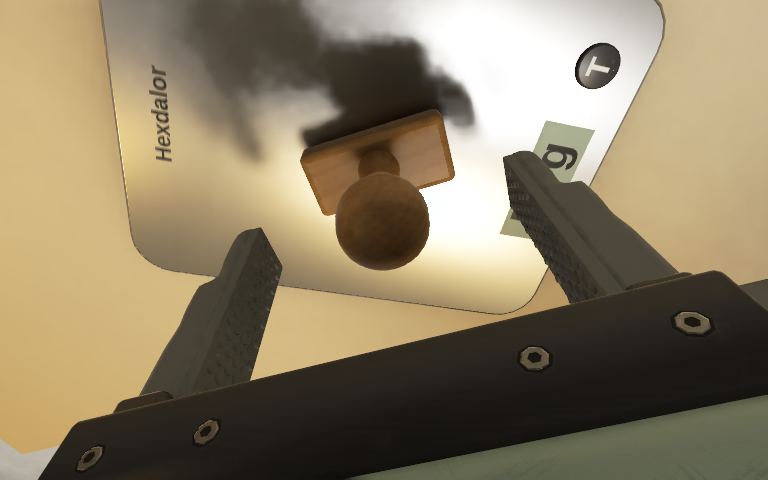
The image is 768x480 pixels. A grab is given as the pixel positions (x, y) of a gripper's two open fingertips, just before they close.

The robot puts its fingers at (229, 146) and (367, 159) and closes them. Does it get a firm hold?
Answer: No

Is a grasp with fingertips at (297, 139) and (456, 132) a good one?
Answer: No

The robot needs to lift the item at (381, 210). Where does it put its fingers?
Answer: [[309, 202], [454, 192]]

